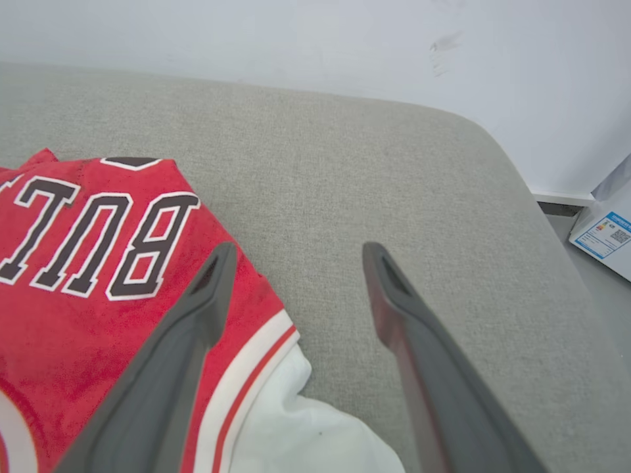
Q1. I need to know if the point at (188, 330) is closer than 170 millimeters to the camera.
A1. Yep

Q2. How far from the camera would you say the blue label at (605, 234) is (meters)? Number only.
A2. 0.726

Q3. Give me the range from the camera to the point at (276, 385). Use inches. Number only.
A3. 6.4

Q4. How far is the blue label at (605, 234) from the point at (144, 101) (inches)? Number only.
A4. 36.5

